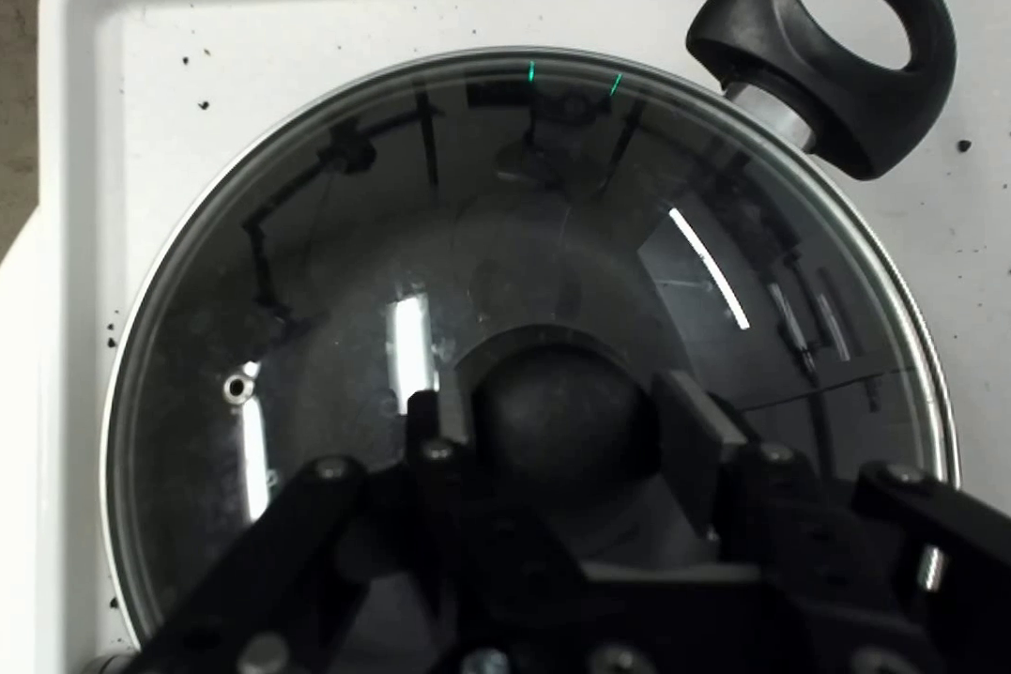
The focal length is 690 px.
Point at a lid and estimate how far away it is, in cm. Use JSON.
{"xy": [520, 196], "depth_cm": 22.6}
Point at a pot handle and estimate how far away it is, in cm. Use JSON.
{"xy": [866, 104], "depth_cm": 21.9}
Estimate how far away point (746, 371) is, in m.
0.22
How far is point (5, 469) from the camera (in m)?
0.32
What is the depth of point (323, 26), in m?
0.34
